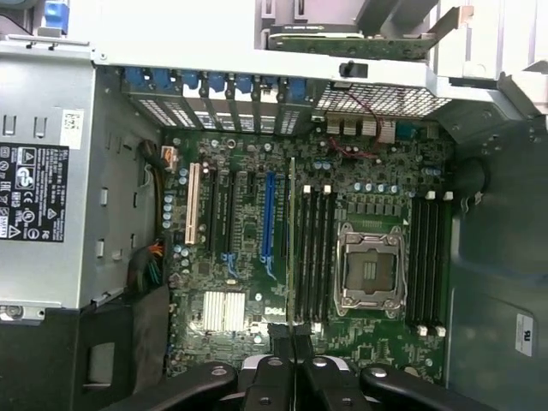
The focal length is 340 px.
[INFO] farther from lens, the point at 542,93 or the CPU socket @ 370,270: The CPU socket @ 370,270.
[INFO] true distance the point at 542,93 to the CPU socket @ 370,270: 9 inches.
[INFO] camera range to the point at 71,82: 9 inches.
[INFO] the point at 471,266 camera depth: 14 inches.
[INFO] viewer distance to the point at 453,357: 14 inches.
[INFO] measured depth of the point at 220,138: 15 inches.
[INFO] measured depth of the point at 187,199: 14 inches.
[INFO] range the point at 453,357 to the point at 46,375: 15 inches.
